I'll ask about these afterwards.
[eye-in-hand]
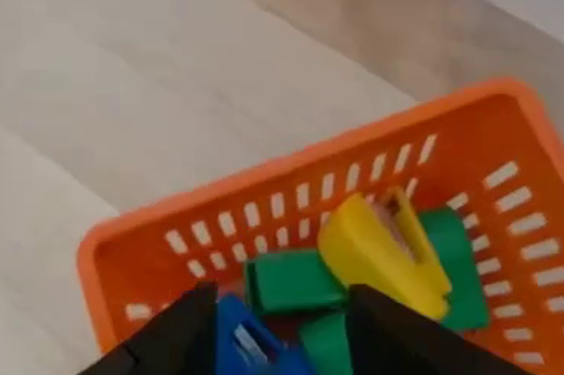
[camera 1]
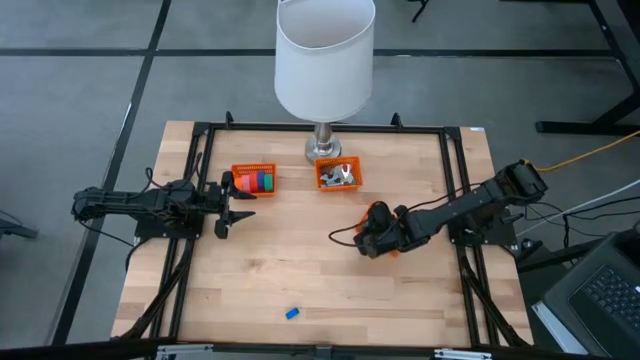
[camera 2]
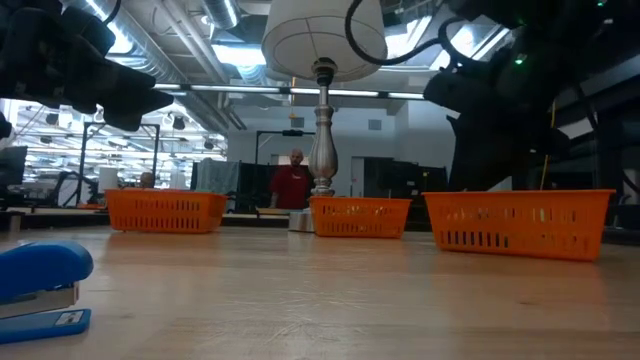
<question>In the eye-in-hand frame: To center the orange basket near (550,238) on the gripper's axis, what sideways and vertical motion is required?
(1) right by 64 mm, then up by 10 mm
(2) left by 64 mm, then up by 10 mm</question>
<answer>(1)</answer>
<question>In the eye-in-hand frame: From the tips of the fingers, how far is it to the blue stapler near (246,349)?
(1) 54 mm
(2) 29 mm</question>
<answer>(2)</answer>
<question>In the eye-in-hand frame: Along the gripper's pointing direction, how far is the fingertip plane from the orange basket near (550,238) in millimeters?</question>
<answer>15 mm</answer>
